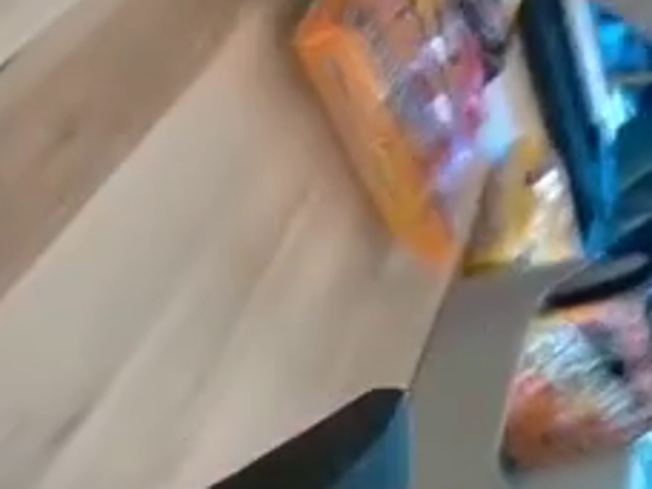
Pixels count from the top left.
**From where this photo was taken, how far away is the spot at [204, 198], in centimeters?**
Around 33.9cm.

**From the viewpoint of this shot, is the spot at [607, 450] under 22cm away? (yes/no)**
No.

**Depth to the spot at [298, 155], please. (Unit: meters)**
Around 0.391m.

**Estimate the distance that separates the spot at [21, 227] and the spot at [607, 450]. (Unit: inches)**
Around 14.5in.

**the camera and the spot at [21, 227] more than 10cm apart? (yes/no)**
Yes.

